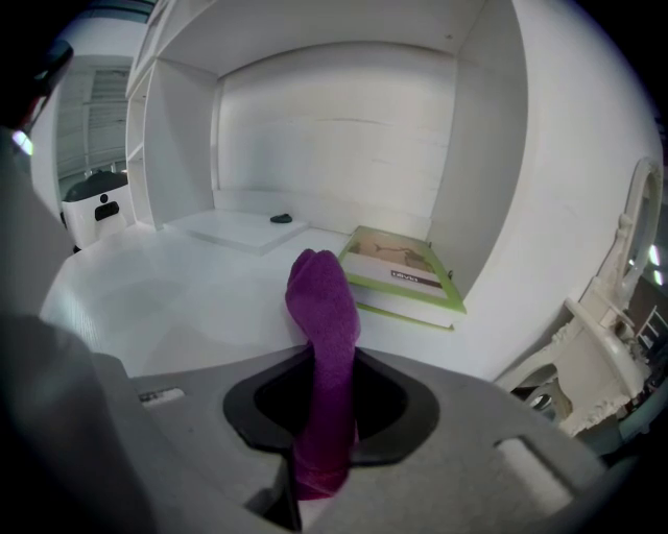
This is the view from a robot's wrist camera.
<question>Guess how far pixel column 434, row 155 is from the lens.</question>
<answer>26.6 centimeters</answer>
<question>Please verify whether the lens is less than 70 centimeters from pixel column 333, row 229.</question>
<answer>yep</answer>
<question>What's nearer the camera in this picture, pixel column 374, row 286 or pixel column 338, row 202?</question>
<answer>pixel column 374, row 286</answer>
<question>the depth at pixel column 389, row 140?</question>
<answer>27.8 centimeters</answer>
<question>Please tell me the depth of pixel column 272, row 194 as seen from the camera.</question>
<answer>39.7 centimeters</answer>
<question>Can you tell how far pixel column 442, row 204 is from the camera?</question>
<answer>27.0 centimeters</answer>
